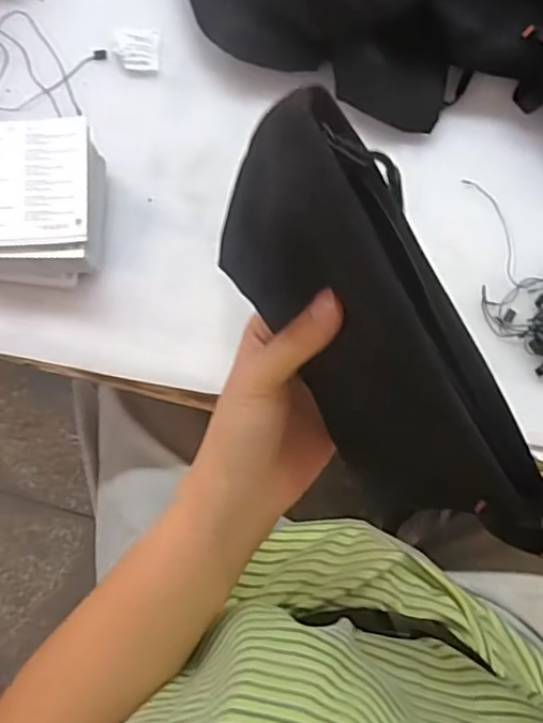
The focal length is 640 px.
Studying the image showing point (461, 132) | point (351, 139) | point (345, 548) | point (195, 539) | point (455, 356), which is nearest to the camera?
point (351, 139)

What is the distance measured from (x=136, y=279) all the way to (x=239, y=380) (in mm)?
238

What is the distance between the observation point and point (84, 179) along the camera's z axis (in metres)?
0.469

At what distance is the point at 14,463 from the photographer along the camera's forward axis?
1266 mm

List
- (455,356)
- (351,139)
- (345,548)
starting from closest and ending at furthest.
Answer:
1. (351,139)
2. (455,356)
3. (345,548)

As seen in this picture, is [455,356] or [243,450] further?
[243,450]

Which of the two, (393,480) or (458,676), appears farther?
(458,676)

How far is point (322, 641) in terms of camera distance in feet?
1.019

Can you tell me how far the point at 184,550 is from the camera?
1.040ft

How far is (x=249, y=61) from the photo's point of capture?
1.673 ft

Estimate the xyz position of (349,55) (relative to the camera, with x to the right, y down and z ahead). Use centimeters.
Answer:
(6.1, -23.6, 48.2)

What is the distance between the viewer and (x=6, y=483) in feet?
4.180

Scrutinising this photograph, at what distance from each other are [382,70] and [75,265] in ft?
0.908

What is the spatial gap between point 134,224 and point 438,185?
0.803 ft

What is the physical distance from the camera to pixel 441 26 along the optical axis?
467mm

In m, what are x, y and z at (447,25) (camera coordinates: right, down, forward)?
(0.132, -0.253, 0.466)

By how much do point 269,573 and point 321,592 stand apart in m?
0.040

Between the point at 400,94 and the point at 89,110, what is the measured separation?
0.253m

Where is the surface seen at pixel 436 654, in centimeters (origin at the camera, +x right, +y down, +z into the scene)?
(9.3, 16.4, 36.0)

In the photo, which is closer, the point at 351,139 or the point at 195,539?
the point at 351,139

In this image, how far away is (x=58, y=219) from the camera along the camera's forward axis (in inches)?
18.26

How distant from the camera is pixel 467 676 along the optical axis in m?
0.347

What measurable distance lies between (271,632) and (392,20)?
422 millimetres
